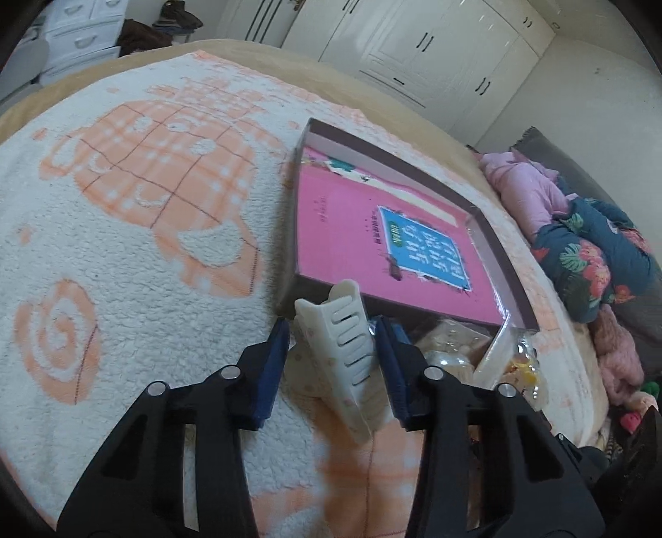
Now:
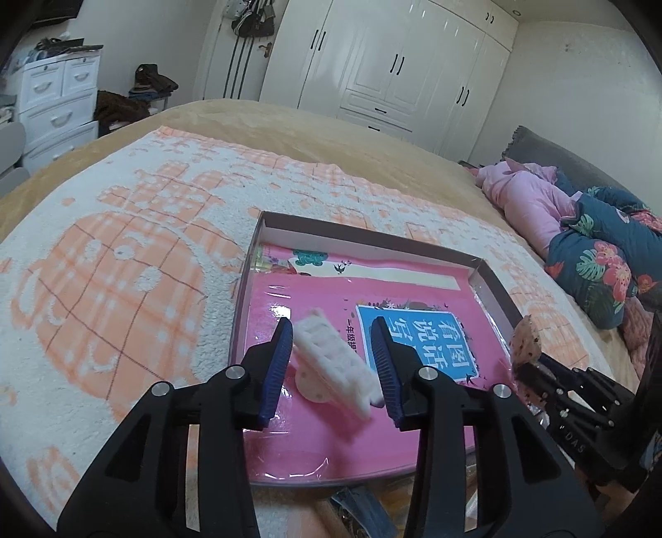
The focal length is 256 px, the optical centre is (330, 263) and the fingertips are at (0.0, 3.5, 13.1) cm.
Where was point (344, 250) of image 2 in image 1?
[369, 168]
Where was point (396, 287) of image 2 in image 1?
[409, 205]
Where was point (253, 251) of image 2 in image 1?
[301, 146]
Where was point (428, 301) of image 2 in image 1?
[433, 224]
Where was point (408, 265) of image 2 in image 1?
[419, 194]
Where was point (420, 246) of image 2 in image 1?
[433, 181]
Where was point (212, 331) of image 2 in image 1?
[262, 192]
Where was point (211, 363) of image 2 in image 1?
[259, 215]
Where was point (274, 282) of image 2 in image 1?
[312, 173]
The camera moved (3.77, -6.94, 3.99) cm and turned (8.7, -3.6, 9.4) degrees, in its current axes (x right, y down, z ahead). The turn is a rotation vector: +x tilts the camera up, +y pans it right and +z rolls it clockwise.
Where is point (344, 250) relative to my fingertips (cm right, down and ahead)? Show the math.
In image 1: (369, 168)
Lens distortion: too large to triangulate
Depth ≈ 28.2 cm
Right of the camera = (x - centre x) * depth / focal length = (344 - 330) * 28.2 / 256 = 1.5 cm
Down from the camera = (y - centre y) * depth / focal length = (250 - 263) * 28.2 / 256 = -1.4 cm
Offset = (right, down, depth) - fingertips = (1.5, -1.4, 28.2) - (0.0, 3.5, 13.1) = (1.5, -4.9, 15.1) cm
Would closing now pinch that exact spot? no
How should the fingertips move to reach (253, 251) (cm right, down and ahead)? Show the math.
In image 1: (301, 146)
Lens distortion: too large to triangulate
Depth ≈ 20.6 cm
Right of the camera ≈ -6.5 cm
Down from the camera ≈ -1.0 cm
Offset = (right, down, depth) - fingertips = (-6.5, -1.0, 20.6) - (0.0, 3.5, 13.1) = (-6.5, -4.5, 7.5) cm
Would closing now pinch that exact spot? no
